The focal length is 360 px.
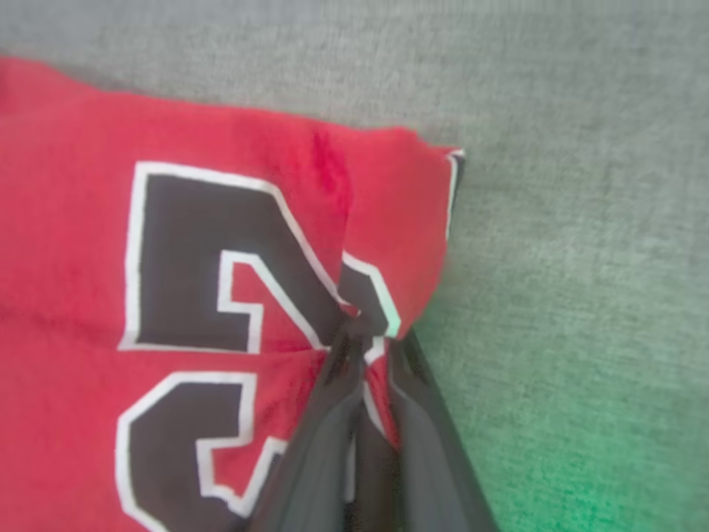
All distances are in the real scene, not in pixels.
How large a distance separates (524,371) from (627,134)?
2.53 inches

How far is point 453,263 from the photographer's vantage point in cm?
9.3

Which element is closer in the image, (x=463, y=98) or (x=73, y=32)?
(x=463, y=98)

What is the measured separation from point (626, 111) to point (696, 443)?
8.0 cm

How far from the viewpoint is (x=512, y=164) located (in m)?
0.093

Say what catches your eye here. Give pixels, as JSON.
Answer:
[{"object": "garment", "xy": [43, 258]}, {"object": "white-outlined lettering", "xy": [204, 267]}]

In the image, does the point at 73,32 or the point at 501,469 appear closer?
the point at 501,469

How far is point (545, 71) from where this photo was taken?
93mm

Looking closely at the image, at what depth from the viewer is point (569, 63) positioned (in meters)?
0.092

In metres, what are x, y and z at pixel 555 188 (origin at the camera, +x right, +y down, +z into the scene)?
(0.050, -0.019, 0.090)

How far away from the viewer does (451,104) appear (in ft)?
0.320

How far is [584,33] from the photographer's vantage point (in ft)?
0.303

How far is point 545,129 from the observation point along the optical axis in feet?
0.301

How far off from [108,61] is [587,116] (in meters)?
0.155

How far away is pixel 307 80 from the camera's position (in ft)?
0.355

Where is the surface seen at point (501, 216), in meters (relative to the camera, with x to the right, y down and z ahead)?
(0.037, -0.012, 0.092)

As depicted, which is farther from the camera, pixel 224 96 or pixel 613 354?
pixel 224 96
